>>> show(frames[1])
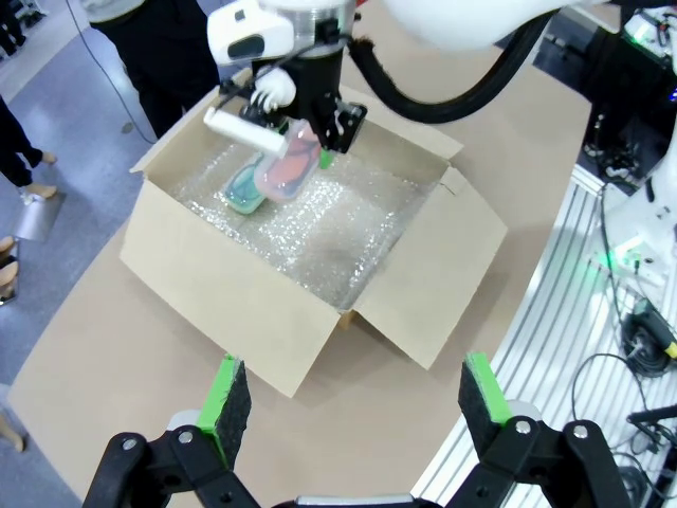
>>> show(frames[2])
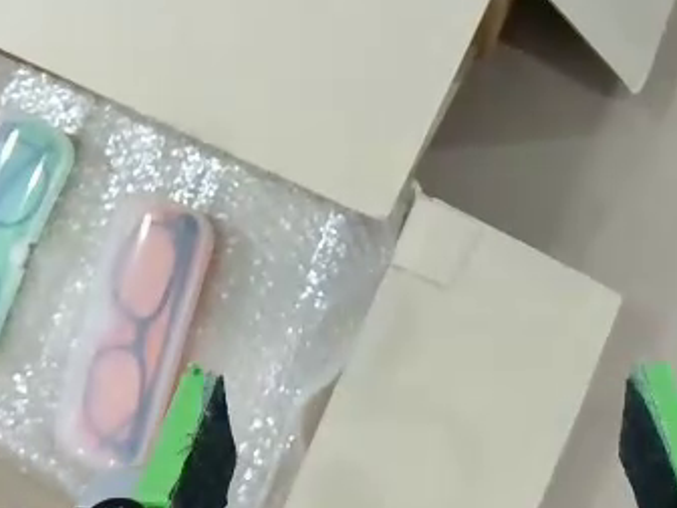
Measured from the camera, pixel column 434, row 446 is 12.7in away.
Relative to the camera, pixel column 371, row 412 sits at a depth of 12.5in.
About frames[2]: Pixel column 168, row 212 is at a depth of 17.3in.
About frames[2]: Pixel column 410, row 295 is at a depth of 12.7in.
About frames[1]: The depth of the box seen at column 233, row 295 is 18.0in.
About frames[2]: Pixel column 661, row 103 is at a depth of 16.2in.
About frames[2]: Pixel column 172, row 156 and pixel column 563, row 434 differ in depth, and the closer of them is pixel column 563, row 434.
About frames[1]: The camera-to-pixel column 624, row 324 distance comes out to 25.5in.
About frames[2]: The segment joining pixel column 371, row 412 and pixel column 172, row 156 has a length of 8.1in.
